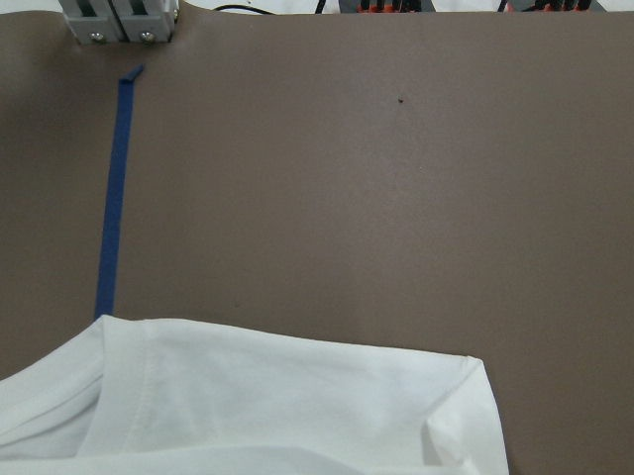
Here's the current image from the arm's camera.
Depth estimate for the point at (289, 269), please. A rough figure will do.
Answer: ~27 cm
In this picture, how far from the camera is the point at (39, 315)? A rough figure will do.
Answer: ~26 cm
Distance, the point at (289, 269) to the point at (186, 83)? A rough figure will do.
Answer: ~15 cm
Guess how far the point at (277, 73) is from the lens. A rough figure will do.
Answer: ~32 cm
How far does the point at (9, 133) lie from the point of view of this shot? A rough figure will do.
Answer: ~30 cm
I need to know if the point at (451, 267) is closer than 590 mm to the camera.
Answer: yes
